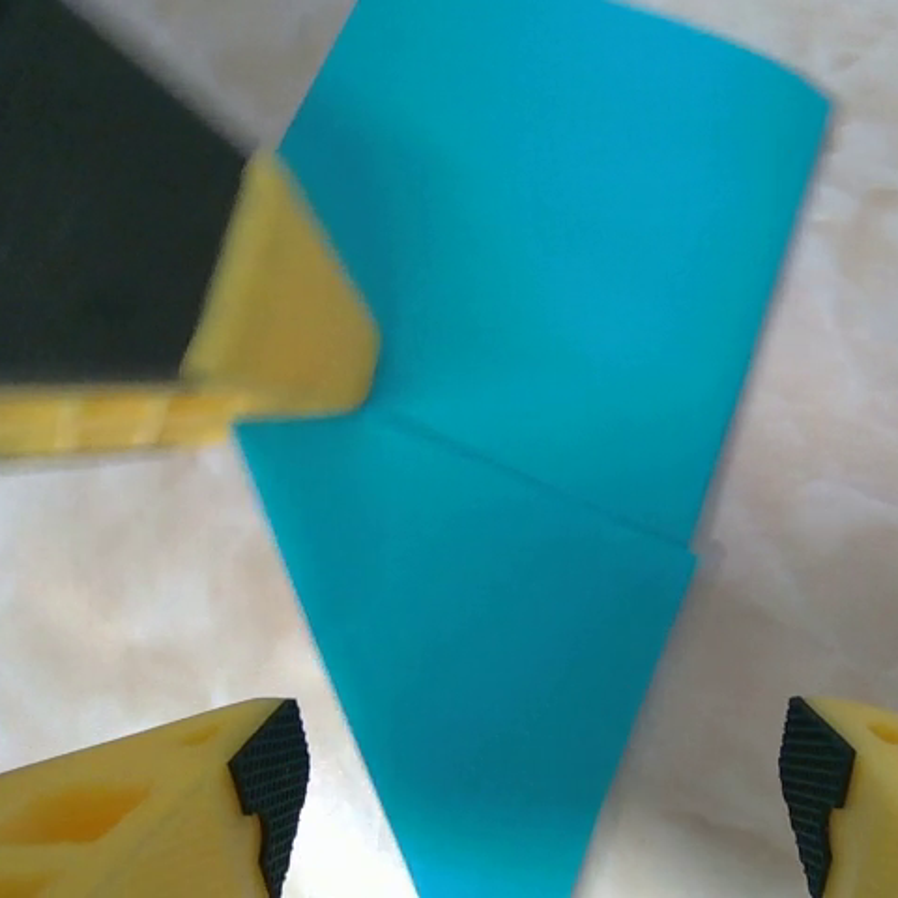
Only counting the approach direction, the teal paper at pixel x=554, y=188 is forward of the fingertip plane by 9.4 cm.
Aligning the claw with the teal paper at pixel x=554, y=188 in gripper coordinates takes 0.3 cm to the right and 5.6 cm up.
